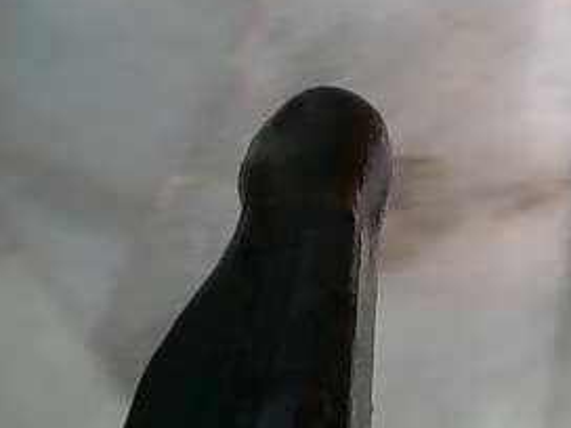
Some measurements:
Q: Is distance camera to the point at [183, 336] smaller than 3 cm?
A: no
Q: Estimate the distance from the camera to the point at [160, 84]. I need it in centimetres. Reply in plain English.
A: Maybe 68.4 cm.
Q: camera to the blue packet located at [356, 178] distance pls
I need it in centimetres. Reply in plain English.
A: I can't tell, because I don't see any blue packet.
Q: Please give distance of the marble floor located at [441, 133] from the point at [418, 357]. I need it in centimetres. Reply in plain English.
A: Close to 17.2 cm.
